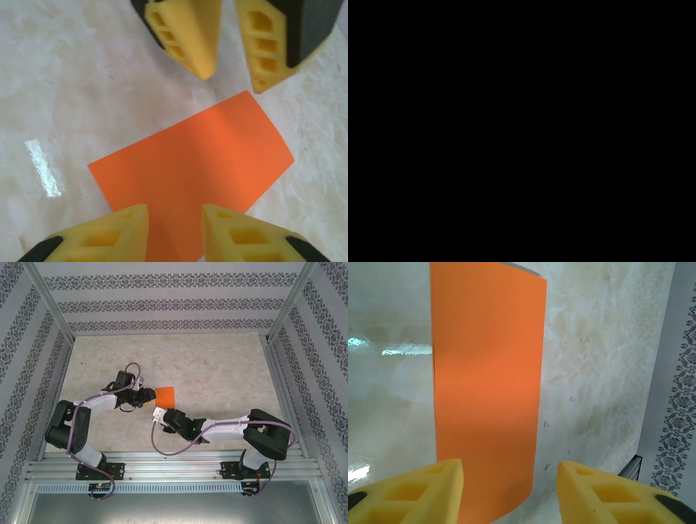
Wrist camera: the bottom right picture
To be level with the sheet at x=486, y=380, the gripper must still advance 7 centimetres.
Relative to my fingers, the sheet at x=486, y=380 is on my left.
